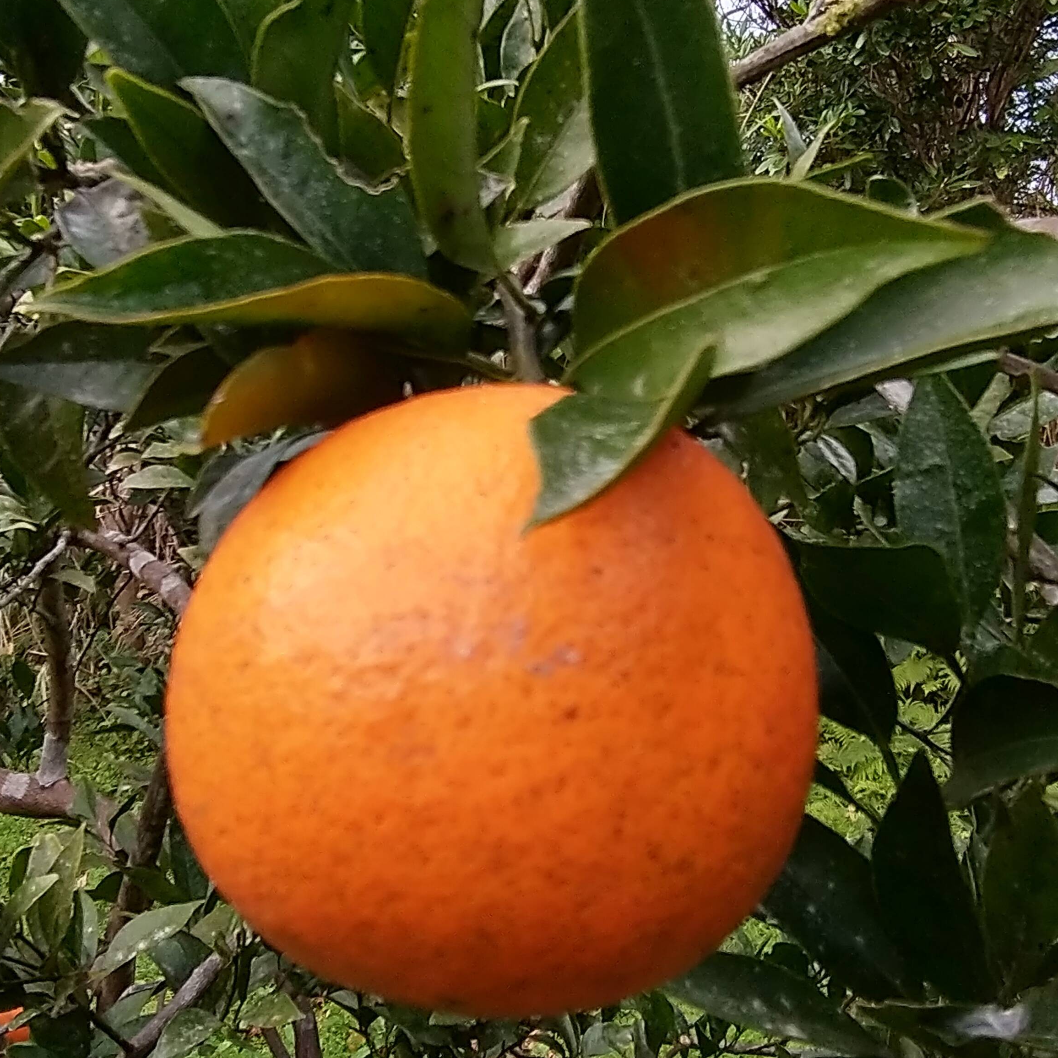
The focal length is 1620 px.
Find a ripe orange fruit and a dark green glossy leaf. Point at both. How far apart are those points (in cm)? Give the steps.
Ripe orange fruit: at (491, 713), depth ≈ 18.8 cm
Dark green glossy leaf: at (972, 311), depth ≈ 19.7 cm
Difference across the image ≈ 7.5 cm
Depth difference = 19.7 - 18.8 = 0.9 cm
Straight-line distance = √(difference across the image² + depth difference²) = √(7.5² + 0.9²) = 7.6 cm
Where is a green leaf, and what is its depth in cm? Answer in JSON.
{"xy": [453, 53], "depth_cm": 20.5}
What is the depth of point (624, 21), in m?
0.21
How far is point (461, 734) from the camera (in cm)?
18.9
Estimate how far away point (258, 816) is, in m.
0.20
